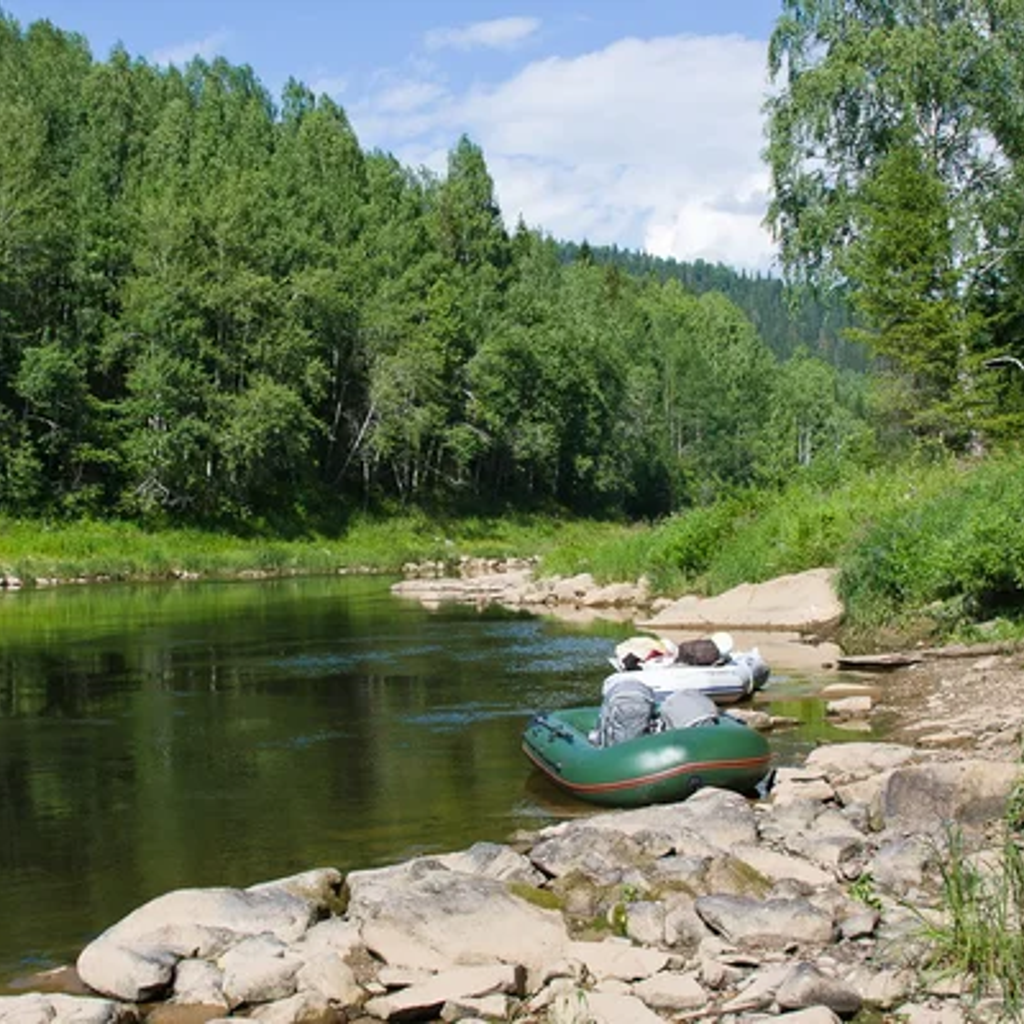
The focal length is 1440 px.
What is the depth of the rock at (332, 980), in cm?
746.5
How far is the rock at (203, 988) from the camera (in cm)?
764.5
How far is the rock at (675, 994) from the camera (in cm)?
710.9
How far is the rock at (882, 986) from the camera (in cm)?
701.2
